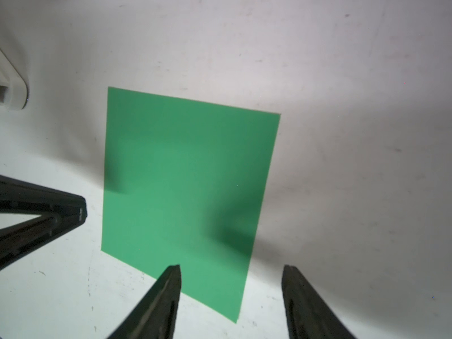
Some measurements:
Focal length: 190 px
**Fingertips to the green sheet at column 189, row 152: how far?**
Roughly 6.7 cm.

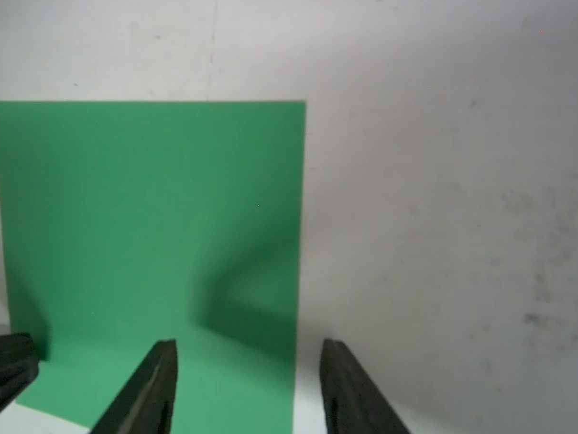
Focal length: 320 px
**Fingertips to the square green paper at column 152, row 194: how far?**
Roughly 5.6 cm.

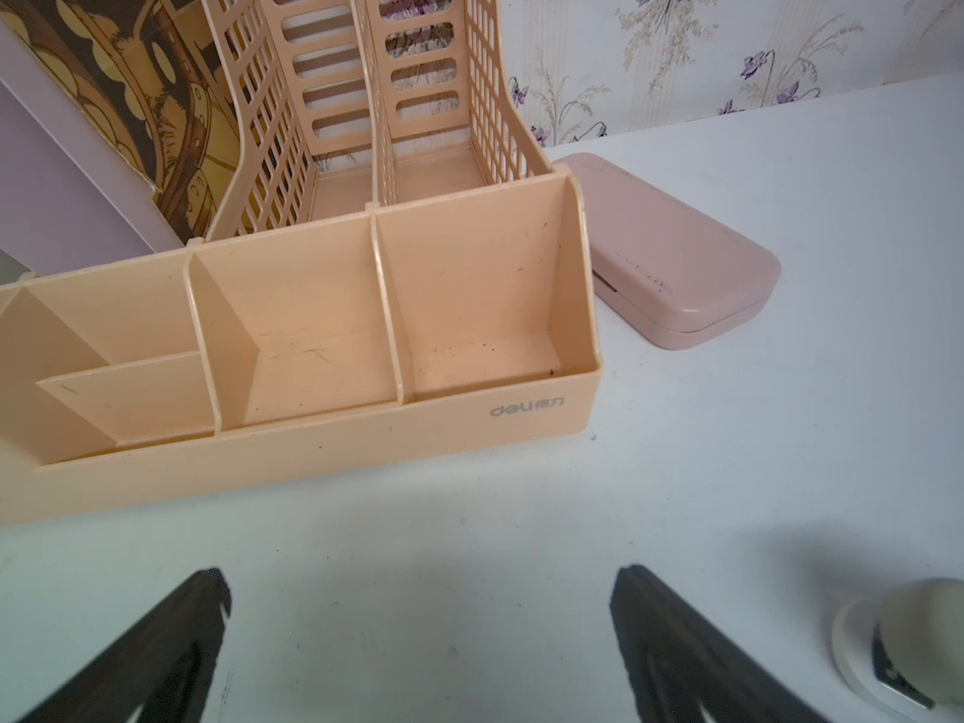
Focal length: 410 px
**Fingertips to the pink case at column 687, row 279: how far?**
Roughly 19.7 cm.

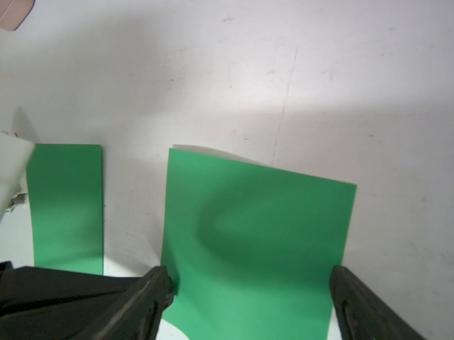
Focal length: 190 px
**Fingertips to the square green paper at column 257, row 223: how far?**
Roughly 2.8 cm.

